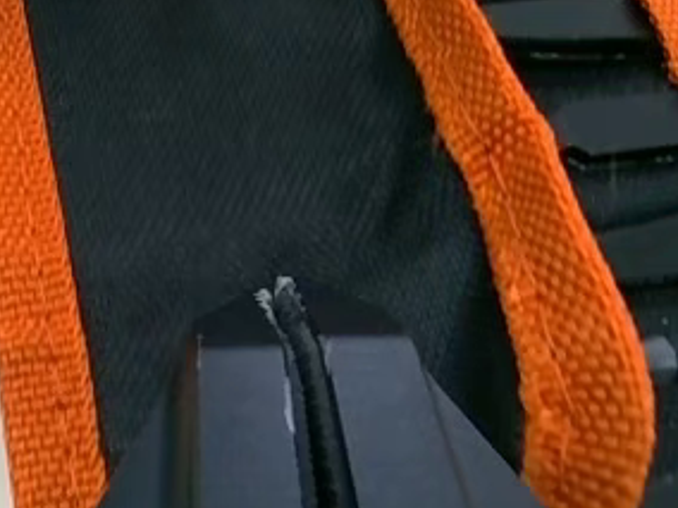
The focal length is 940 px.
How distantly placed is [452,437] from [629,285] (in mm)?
50

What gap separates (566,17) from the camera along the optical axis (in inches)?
5.27

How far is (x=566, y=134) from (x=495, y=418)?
0.04 metres

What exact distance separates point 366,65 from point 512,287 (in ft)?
0.12

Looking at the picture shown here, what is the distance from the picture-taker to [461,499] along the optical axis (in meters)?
0.07

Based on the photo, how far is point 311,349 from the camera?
0.08 metres

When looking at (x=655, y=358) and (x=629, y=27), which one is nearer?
(x=655, y=358)

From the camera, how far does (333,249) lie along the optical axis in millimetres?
112

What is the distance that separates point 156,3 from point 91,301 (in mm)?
50

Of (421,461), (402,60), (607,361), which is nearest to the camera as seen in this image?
(421,461)

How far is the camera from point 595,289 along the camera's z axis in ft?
0.34

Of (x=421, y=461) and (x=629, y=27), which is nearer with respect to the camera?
(x=421, y=461)

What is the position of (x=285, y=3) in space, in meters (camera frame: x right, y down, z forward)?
(-0.008, -0.034, 0.129)

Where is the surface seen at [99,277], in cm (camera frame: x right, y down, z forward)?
(-2.7, 0.3, 10.2)

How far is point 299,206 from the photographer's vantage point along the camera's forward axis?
0.11 meters

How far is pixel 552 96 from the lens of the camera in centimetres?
12.9

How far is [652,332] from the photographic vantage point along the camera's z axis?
0.11m

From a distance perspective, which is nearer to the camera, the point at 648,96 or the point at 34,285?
the point at 34,285

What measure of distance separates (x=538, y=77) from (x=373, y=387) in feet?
0.23

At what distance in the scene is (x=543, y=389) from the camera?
0.10m

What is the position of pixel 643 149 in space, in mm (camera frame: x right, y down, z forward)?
(38, -13, 125)

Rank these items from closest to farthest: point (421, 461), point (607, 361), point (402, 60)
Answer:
1. point (421, 461)
2. point (607, 361)
3. point (402, 60)
